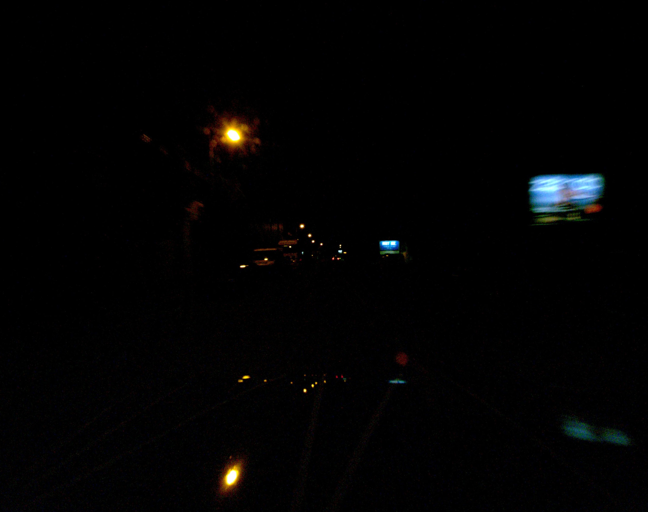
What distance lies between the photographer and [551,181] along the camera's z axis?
1143cm

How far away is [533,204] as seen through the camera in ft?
37.4

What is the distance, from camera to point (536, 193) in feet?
37.4

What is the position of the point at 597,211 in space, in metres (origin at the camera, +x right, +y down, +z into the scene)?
(13.68, -2.38, 11.46)

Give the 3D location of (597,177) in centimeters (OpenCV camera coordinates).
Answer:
(1361, -403, 1138)

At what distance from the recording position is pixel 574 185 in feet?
37.4

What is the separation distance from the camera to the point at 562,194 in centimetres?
1142

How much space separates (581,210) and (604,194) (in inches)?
52.6

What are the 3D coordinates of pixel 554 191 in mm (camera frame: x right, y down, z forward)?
(11535, -3378, 11428)

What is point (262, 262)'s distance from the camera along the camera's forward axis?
15529 mm

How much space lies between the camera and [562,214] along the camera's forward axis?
11.4 m

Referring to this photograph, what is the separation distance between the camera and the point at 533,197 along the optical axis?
11416 millimetres

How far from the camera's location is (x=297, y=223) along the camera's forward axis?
189 feet

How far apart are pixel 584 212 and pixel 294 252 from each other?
21931 millimetres

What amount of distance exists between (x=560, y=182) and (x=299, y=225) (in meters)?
50.0

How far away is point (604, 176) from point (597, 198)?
3.52 ft
